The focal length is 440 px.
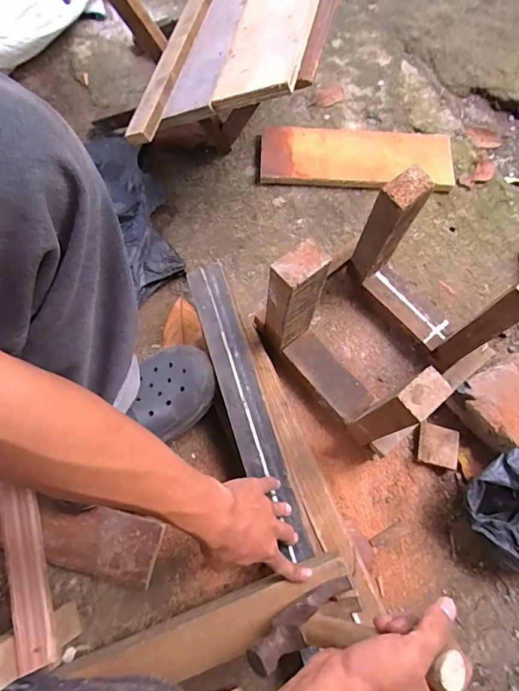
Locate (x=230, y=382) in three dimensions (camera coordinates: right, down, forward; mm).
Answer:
(-40, 50, 596)

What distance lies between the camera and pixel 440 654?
31.0 cm

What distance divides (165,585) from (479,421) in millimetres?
503

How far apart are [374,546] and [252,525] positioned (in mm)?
277

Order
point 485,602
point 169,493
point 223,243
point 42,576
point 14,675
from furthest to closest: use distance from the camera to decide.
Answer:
point 223,243 → point 485,602 → point 42,576 → point 14,675 → point 169,493

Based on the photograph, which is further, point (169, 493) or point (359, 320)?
point (359, 320)

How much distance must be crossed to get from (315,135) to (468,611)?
810mm

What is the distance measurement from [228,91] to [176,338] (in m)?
0.372

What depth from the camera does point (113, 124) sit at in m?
0.790

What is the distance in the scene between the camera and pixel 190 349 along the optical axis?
61.6 centimetres

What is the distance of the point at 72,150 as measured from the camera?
0.829 feet

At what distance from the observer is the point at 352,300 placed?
742mm

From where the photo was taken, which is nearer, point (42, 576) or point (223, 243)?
point (42, 576)

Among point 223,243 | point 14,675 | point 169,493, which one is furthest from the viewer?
point 223,243

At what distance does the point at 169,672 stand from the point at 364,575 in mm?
258

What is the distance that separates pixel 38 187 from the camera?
22.8 centimetres

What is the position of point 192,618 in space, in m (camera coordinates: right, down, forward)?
(-0.079, 0.321, 0.515)

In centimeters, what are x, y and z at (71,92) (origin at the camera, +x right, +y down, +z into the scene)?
(-36.4, -49.1, 84.8)

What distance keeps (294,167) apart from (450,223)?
30.1cm

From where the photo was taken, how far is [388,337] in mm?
722

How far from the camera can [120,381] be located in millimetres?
468

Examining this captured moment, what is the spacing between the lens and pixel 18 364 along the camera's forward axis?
248mm

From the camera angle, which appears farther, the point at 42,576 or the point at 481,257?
the point at 481,257
